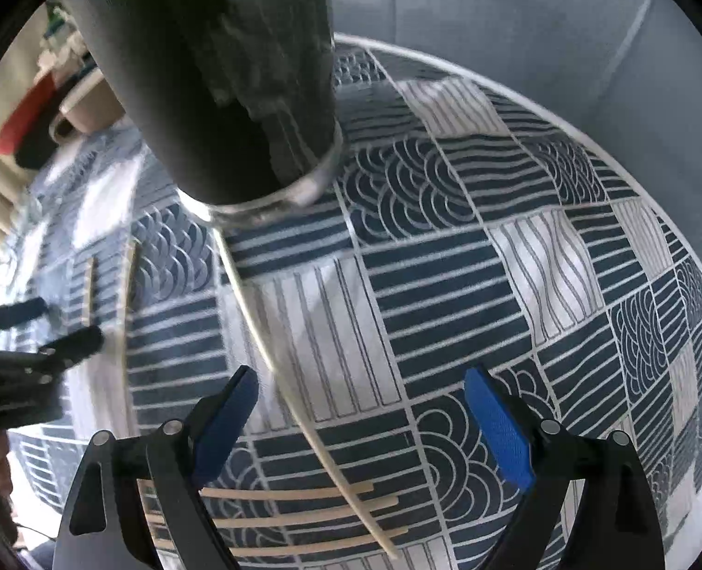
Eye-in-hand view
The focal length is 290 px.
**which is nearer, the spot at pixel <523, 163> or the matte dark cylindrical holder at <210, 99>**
The matte dark cylindrical holder at <210, 99>.

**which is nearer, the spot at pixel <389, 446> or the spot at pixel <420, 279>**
The spot at pixel <389, 446>.

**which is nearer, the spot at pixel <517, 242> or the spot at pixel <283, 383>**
The spot at pixel <283, 383>.

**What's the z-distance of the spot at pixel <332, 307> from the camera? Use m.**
0.133 meters.

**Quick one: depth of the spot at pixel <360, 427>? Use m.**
0.115 meters.

